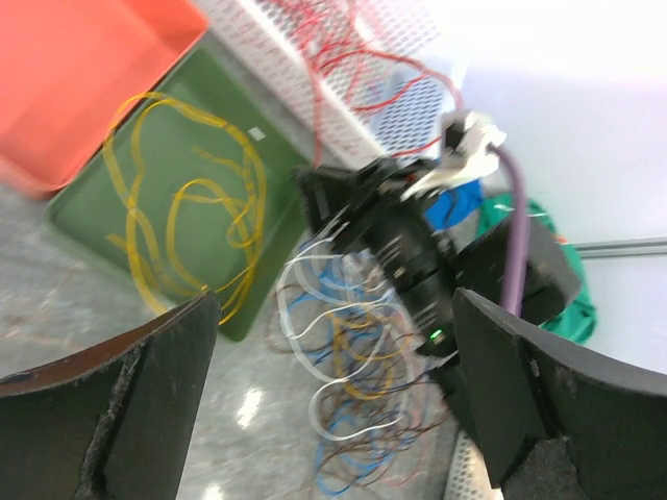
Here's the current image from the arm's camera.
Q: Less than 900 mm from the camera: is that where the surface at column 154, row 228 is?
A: yes
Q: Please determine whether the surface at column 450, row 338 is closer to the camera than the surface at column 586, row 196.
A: yes
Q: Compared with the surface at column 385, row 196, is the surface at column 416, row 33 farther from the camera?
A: yes
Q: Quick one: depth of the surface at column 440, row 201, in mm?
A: roughly 685 mm
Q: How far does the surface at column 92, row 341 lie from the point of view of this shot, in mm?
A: roughly 333 mm
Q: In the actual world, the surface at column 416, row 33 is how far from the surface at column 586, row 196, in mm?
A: roughly 467 mm
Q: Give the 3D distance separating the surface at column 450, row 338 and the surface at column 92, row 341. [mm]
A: roughly 287 mm
